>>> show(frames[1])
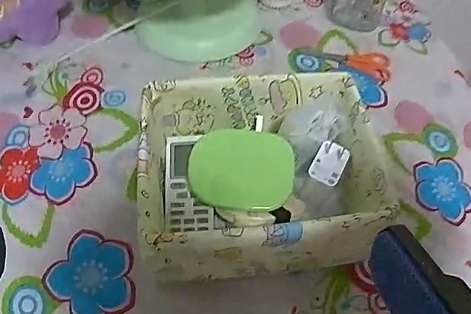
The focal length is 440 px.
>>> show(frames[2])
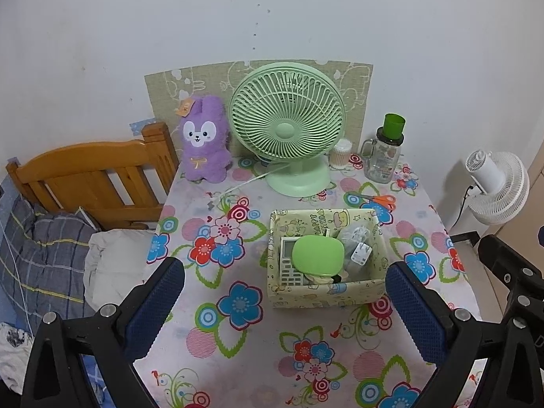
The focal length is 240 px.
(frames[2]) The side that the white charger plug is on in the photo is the right.
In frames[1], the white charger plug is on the right.
